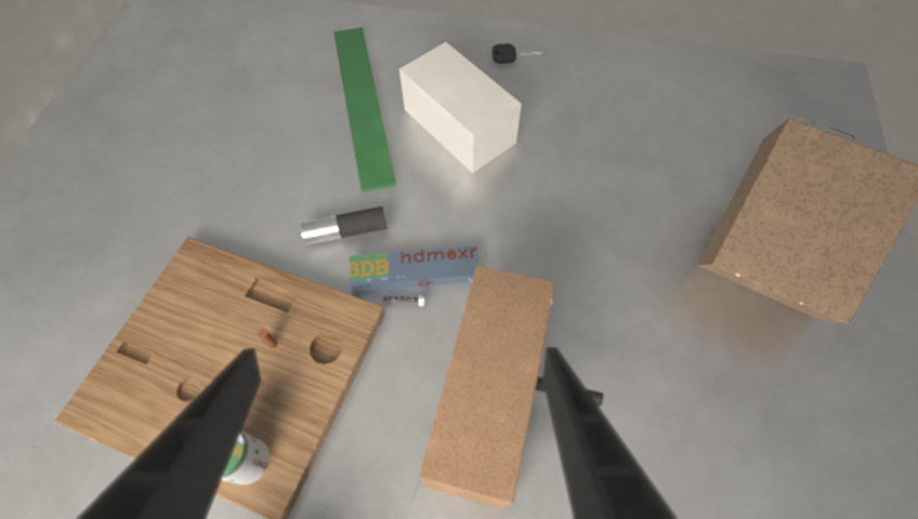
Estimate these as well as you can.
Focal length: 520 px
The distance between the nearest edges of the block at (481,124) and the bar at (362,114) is 17 millimeters.
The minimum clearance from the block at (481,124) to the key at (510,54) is 42 millimeters.
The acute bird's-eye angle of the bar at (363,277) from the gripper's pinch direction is 5°.
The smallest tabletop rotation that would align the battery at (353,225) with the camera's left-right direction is 13°.
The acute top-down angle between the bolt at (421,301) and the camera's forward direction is 86°.
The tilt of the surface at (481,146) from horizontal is 90°.
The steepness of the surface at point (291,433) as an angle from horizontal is 0°.
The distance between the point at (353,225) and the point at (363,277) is 34 millimeters.
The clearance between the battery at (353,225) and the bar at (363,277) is 16 millimeters.
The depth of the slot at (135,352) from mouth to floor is 4 millimeters.
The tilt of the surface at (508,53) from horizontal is 1°.
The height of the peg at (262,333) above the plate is 17 millimeters.
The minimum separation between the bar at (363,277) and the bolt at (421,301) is 6 millimeters.
